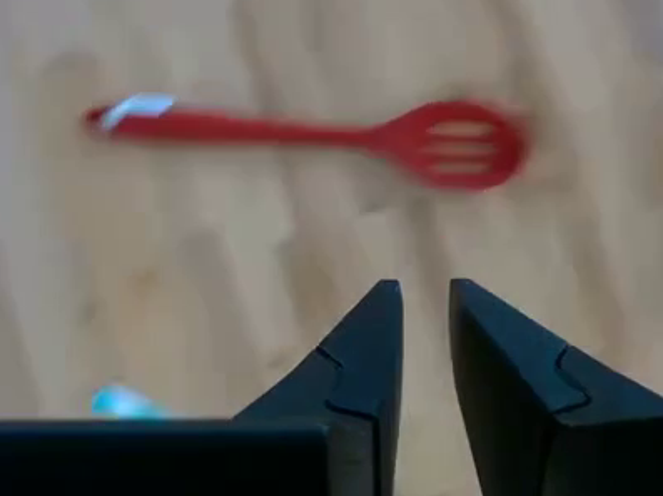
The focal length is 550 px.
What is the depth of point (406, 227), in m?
0.345
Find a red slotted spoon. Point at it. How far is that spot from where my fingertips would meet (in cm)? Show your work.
Where the fingertips would meet: pixel (436, 306), depth ≈ 10.9 cm
Red slotted spoon: pixel (455, 141), depth ≈ 33.9 cm
Forward = object depth - fingertip depth = 33.9 - 10.9 = 23.0 cm
Right of the fingertips ≈ 3.4 cm
Down from the fingertips ≈ -6.4 cm
Straight-line distance = √(forward² + right² + down²) = √(23.0² + 3.4² + (-6.4)²) = 24.1 cm
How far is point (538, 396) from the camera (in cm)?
6.5
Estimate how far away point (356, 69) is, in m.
0.347
